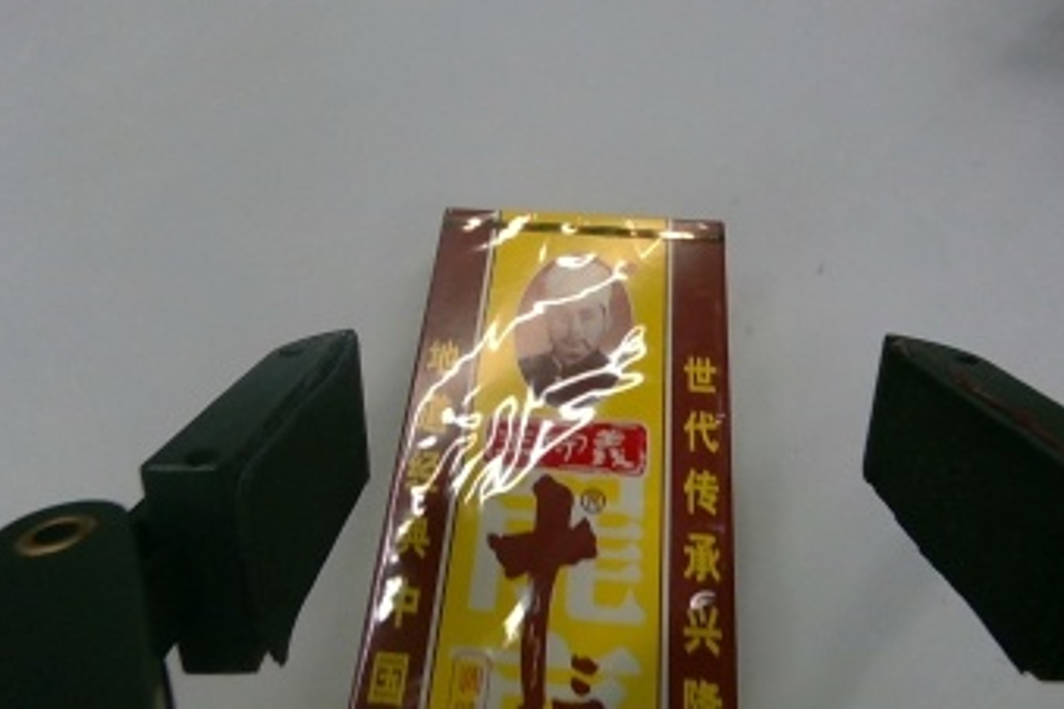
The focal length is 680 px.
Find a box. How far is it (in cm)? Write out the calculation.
Pixel: (579, 487)
Edge pixels: (400, 459), (726, 459)
Apparent size = 726 - 400 = 326 px
Actual size: about 5.7 cm
Distance = focal length * actual size / apparent size = 680 * 5.7 / 326 = 11.9 cm
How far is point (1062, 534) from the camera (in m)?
0.07
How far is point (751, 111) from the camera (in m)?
0.18
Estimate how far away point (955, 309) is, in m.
0.16
